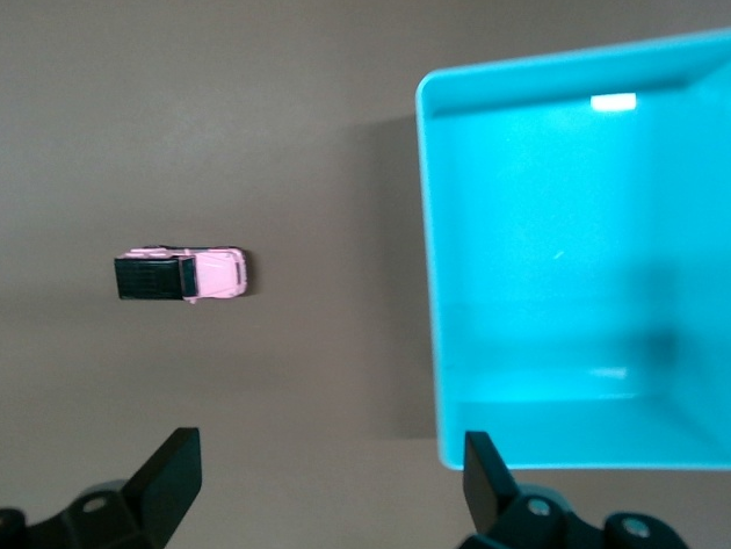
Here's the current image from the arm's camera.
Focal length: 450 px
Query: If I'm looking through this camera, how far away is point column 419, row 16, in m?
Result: approx. 0.375 metres
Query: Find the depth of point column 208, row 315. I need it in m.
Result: approx. 0.457 metres
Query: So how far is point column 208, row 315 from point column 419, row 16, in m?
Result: approx. 0.340 metres
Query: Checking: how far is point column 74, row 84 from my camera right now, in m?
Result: approx. 0.422 metres
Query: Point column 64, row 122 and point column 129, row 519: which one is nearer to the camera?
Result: point column 129, row 519
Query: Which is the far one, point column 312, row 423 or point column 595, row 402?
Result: point column 312, row 423
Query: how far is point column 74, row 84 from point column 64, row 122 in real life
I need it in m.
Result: approx. 0.038 metres
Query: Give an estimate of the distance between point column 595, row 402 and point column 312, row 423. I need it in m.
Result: approx. 0.273 metres
